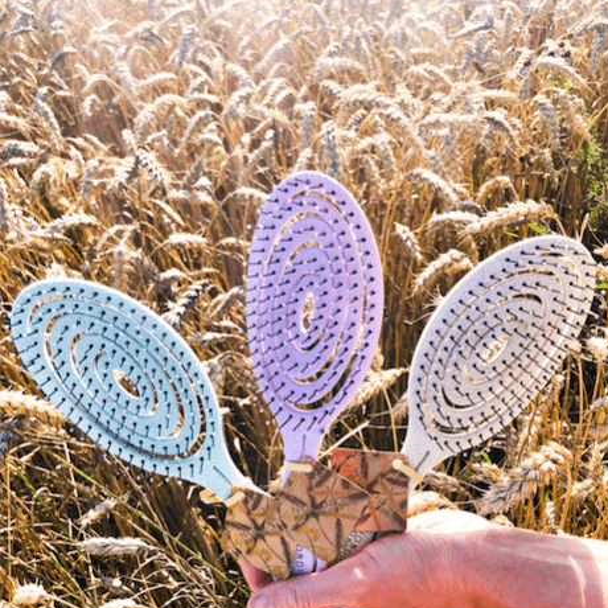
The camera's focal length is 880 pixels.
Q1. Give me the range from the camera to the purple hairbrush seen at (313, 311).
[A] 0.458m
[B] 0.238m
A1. [A]

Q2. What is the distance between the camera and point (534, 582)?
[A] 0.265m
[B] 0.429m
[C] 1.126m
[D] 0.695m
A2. [B]

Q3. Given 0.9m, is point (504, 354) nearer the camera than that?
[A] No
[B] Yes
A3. [B]

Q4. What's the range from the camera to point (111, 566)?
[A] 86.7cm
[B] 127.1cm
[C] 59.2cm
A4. [C]

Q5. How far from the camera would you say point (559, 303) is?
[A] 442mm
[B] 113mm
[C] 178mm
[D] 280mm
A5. [A]

